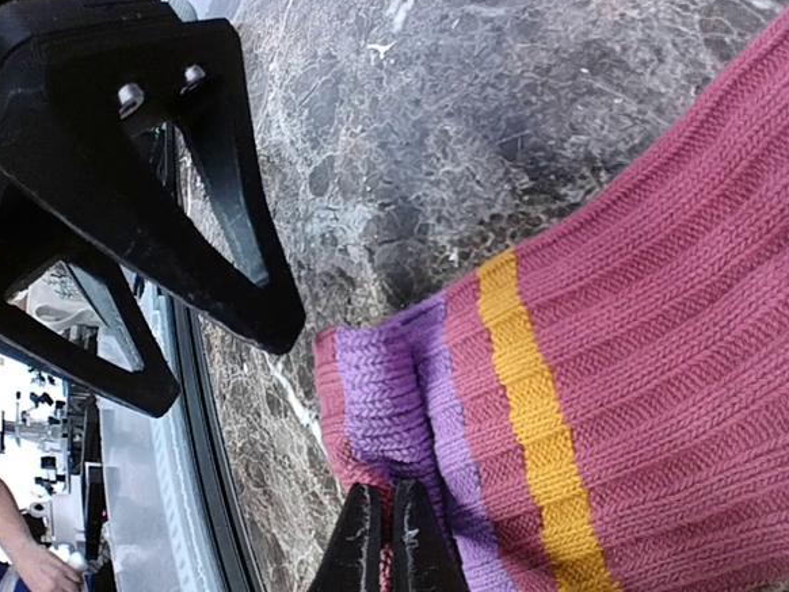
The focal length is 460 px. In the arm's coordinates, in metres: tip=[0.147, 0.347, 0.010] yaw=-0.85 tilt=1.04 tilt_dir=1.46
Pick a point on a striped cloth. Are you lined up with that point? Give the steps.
Striped cloth: pixel (605, 405)
Spot straight below the gripper: (422, 495)
Error right in the image ~ 0.049 m
Error up in the image ~ 0.022 m
Image right, in the arm's axes = (cos(yaw), sin(yaw)) = (cos(-0.85), sin(-0.85)) = (0.660, -0.751)
Image up, in the arm's axes = (-sin(yaw), cos(yaw)) = (0.751, 0.660)
Move = error right * image right + error up * image up = 0.049 * (0.660, -0.751) + 0.022 * (0.751, 0.660) = (0.049, -0.022) m
Target = tip + move = (0.147, 0.347) + (0.049, -0.022) = (0.196, 0.325) m
Length of the move = sqrt(0.049**2 + (-0.022)**2) = 0.054 m
Lined up (within 0.02 m)? 0.054 >= 0.02, so no
